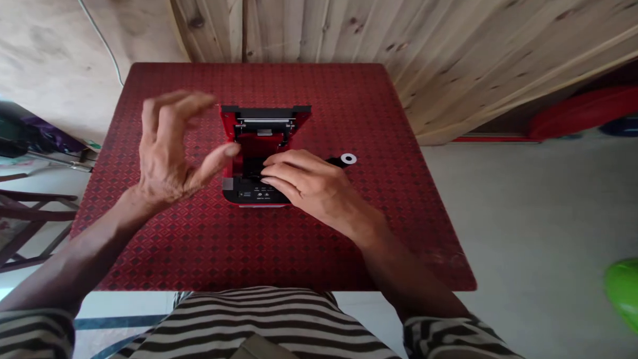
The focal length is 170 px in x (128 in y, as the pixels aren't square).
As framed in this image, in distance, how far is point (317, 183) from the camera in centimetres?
17.8

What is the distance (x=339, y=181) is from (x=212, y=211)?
0.786ft

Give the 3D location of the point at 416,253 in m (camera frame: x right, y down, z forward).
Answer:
(0.165, 0.181, 0.416)

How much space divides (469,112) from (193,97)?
1436mm

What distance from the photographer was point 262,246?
29.4 centimetres

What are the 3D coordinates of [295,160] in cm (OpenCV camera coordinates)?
(-2.5, -2.8, 19.4)

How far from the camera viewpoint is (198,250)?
244 millimetres

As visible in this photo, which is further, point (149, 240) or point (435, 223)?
point (435, 223)

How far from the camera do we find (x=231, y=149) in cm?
13.7

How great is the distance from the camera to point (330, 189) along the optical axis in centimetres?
18.5

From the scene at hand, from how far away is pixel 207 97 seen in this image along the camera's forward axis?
0.394ft

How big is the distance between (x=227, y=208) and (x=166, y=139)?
0.743ft

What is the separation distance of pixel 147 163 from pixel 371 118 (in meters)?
0.504

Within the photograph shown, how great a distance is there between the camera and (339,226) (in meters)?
0.211

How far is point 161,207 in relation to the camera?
0.443 ft

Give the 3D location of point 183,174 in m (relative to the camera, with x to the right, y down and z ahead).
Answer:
(-0.122, -0.006, 0.127)

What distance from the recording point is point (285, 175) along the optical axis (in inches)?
7.19

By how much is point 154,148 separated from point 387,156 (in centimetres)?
46.1

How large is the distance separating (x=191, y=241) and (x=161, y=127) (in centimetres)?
26.9
